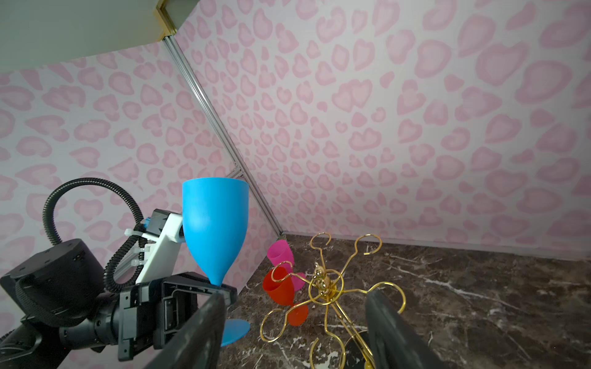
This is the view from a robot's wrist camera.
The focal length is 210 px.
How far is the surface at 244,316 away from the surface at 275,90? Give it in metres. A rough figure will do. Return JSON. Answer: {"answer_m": 0.78}
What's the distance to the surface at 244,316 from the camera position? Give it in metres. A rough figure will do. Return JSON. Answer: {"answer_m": 0.78}
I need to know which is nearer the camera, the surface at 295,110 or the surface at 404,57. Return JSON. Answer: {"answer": "surface at 404,57"}
